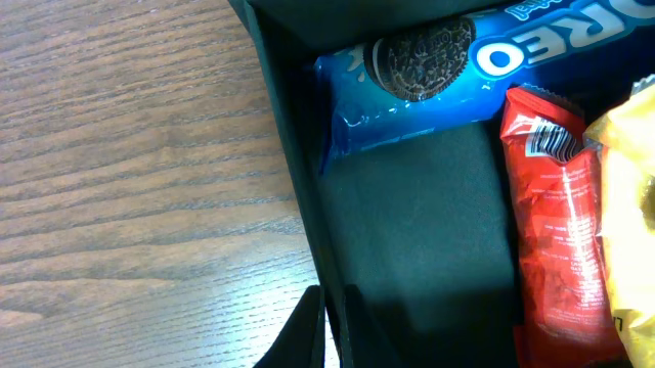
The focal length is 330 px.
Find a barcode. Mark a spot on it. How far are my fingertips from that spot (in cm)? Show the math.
Where the fingertips would meet: pixel (326, 301), depth: about 9.5 cm
Barcode: pixel (551, 142), depth: about 12.5 cm
Ahead = object depth - fingertip depth = 12.5 - 9.5 = 3.0 cm
Right of the fingertips: about 8.5 cm
Down from the fingertips: about -5.0 cm
Distance = sqrt(ahead^2 + right^2 + down^2) = sqrt(3.0^2 + 8.5^2 + (-5.0)^2) = 10.3 cm
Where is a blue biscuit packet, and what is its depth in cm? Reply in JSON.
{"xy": [420, 82], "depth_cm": 12.4}
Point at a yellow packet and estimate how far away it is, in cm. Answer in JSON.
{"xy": [624, 129], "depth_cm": 8.8}
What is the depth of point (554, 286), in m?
0.137
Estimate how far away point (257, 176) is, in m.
0.173
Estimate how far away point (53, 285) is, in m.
0.177
